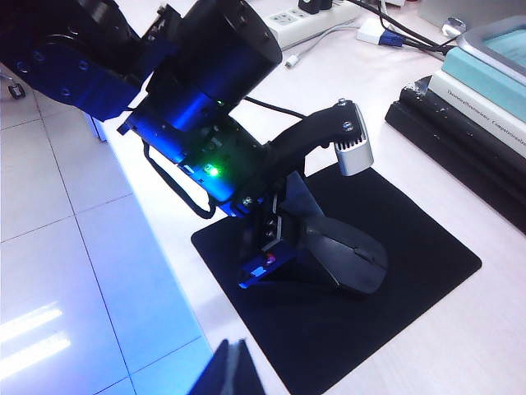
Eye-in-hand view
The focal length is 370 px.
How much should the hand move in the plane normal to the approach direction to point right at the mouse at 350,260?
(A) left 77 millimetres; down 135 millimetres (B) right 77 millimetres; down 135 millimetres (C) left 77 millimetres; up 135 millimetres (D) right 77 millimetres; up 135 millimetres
(B)
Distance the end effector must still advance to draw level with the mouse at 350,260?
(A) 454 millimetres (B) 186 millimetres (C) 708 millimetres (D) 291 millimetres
(B)
